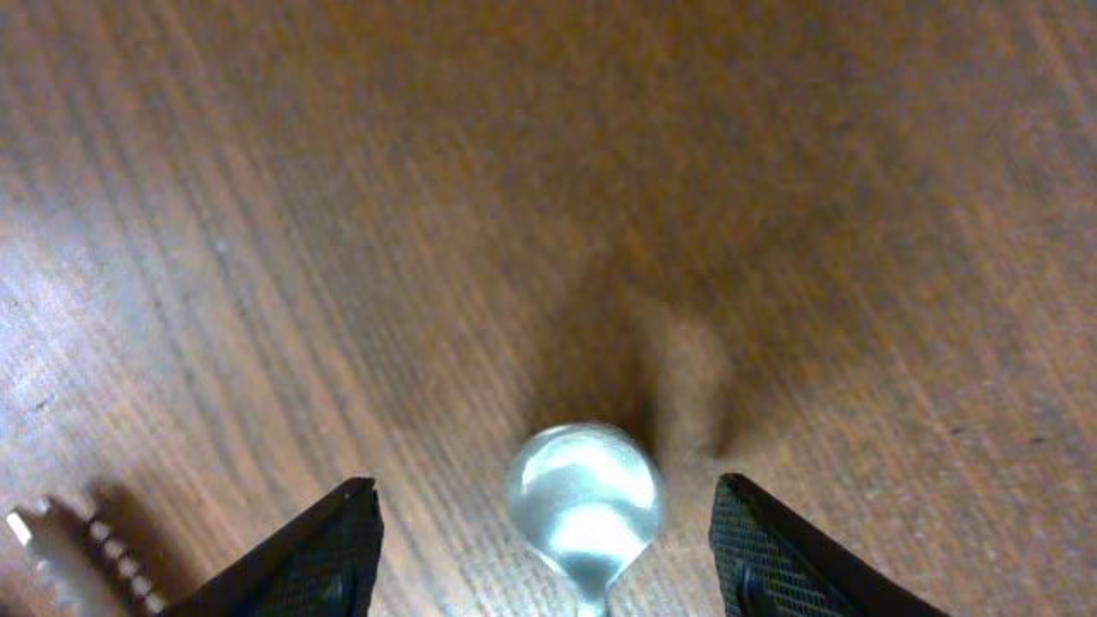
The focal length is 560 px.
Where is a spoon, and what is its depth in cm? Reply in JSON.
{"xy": [585, 485], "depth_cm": 10.1}
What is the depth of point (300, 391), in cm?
11.4
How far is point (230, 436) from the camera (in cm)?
11.7
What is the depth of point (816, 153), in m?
0.102
